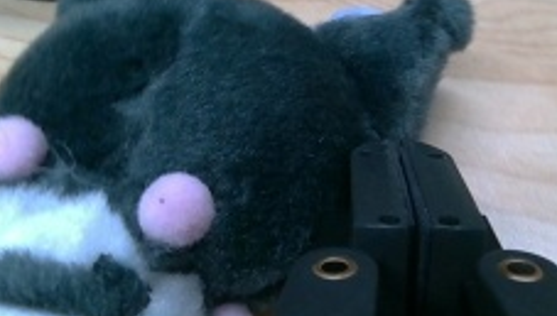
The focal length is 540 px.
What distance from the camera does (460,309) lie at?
0.071 m

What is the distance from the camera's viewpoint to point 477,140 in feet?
0.417

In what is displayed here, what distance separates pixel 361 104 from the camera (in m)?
0.095

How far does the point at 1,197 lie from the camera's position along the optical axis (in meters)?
0.077

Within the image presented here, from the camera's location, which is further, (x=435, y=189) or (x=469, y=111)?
(x=469, y=111)

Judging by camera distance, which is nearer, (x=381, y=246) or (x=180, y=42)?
(x=381, y=246)

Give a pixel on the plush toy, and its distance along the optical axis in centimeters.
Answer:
[138, 192], 7.9 centimeters

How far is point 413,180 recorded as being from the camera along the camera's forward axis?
83 millimetres

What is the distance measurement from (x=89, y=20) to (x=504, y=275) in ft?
0.247

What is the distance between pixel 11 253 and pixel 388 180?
0.051 meters

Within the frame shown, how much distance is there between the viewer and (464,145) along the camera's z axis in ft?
0.416

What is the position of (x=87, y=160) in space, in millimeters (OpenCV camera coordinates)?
(-28, 0, 84)

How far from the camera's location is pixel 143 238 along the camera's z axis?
0.076m

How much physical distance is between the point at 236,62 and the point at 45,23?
0.108m

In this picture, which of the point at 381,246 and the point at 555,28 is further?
the point at 555,28

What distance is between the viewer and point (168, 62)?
0.091 metres

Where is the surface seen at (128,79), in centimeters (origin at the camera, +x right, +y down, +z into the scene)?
(-2.3, -1.2, 8.9)
